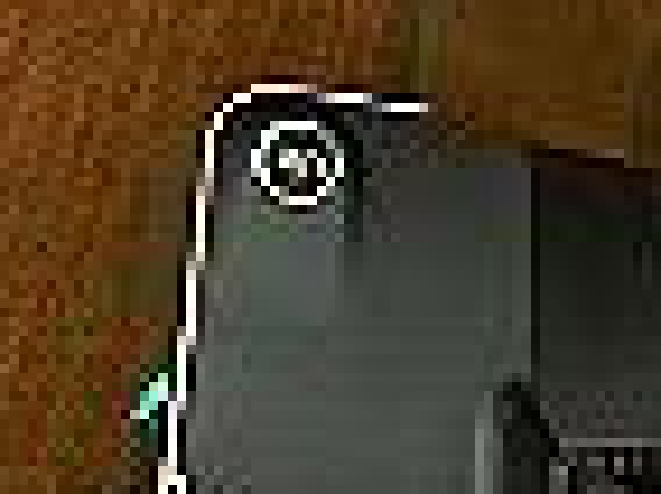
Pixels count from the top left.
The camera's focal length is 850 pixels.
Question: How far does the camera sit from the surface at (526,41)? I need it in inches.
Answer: 36.9

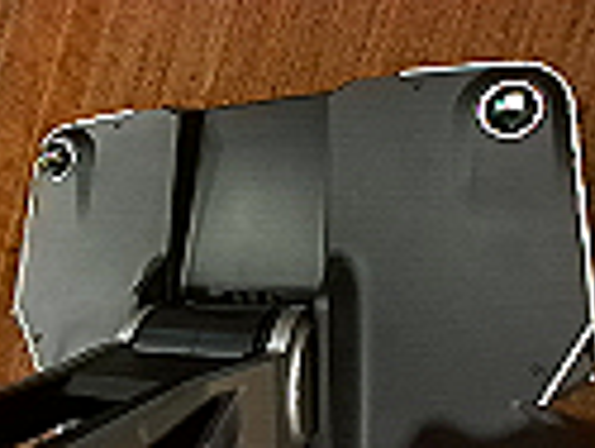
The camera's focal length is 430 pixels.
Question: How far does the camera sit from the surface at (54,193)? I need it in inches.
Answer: 22.0

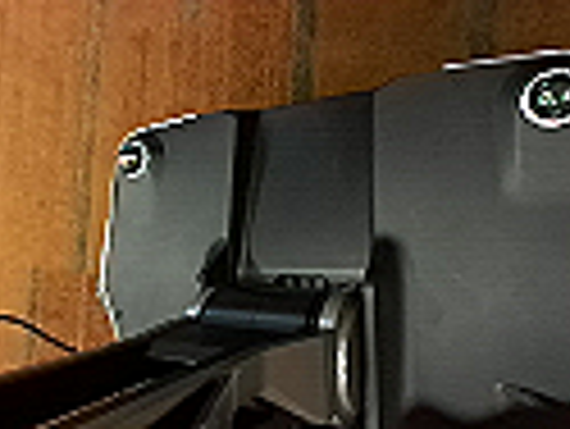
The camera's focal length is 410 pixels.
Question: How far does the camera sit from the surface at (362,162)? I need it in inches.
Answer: 18.9

